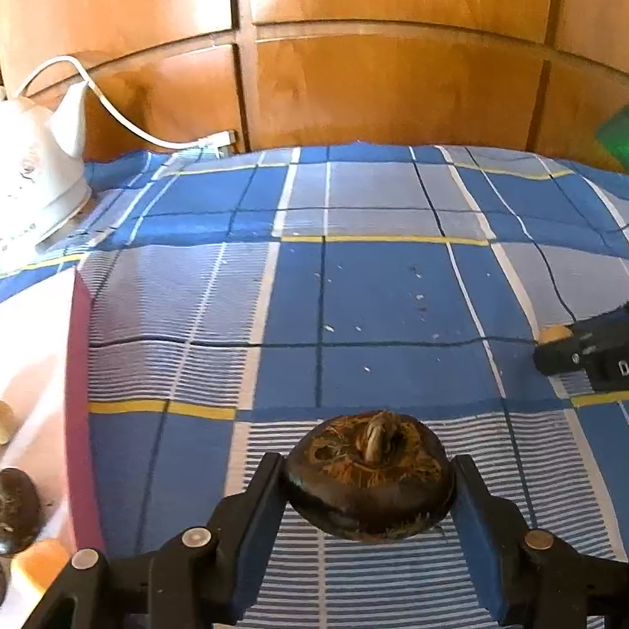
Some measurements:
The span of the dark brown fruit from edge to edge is five centimetres.
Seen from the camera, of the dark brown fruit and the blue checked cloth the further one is the blue checked cloth.
